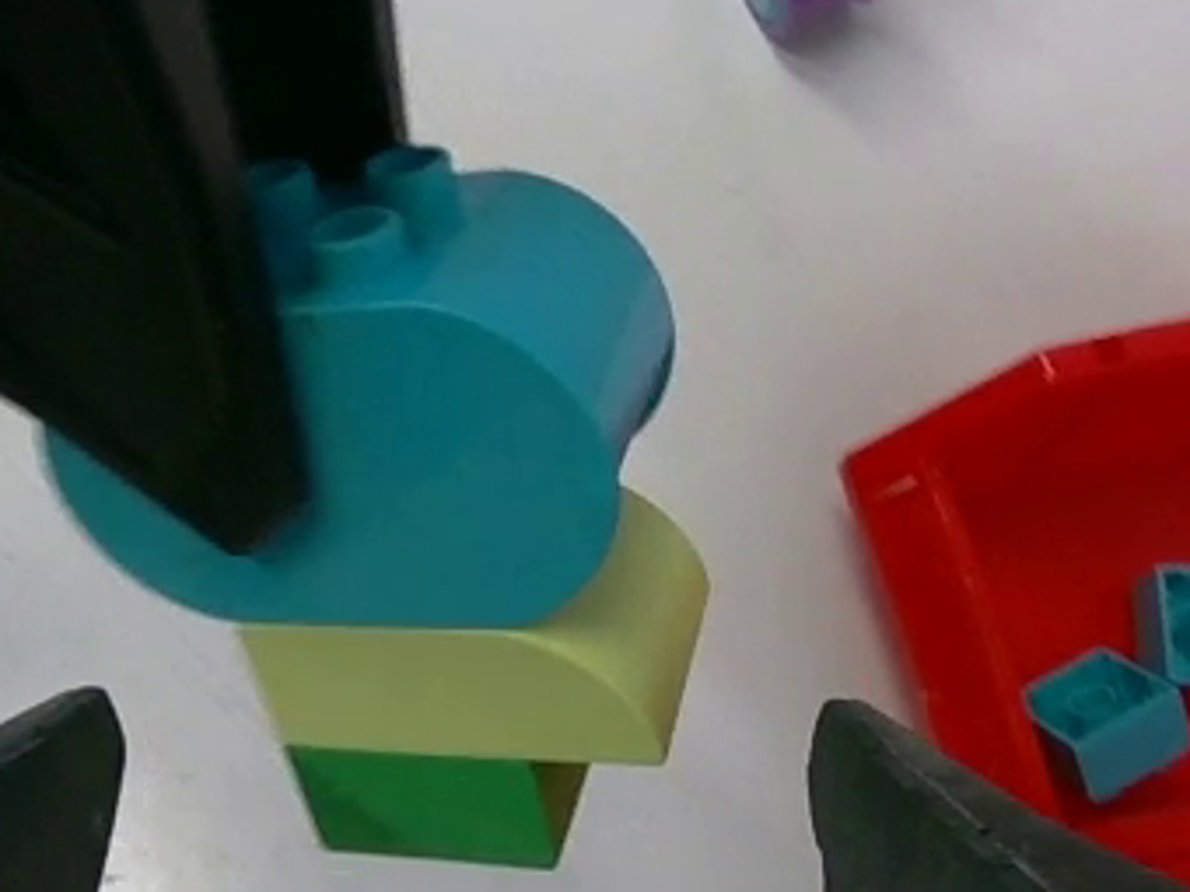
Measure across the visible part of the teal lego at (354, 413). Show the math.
Real size ≈ 5.1 cm
Endpoints: (285, 622), (441, 154)
Size in pixels = √((441 − 285)² + (622 − 154)²) = 493 px
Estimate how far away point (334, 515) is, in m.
0.14
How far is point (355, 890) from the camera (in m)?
0.38
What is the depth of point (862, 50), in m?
0.43
